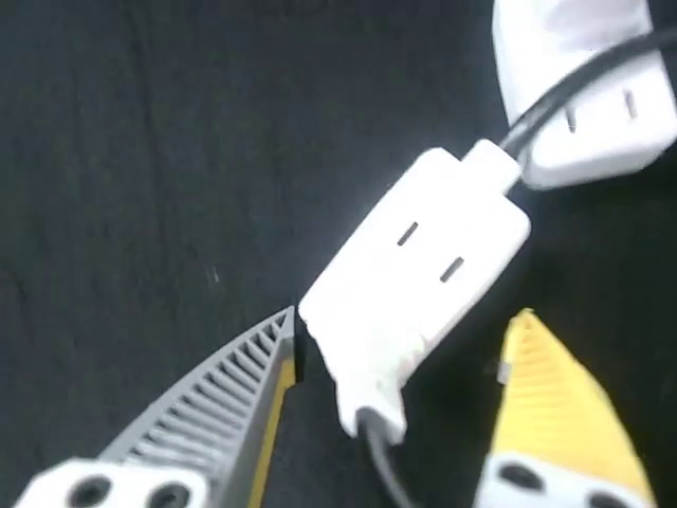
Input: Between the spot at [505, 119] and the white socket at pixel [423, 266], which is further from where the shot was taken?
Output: spot at [505, 119]
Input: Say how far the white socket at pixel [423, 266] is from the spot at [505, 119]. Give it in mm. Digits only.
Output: 50
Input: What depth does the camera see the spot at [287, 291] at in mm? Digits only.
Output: 130
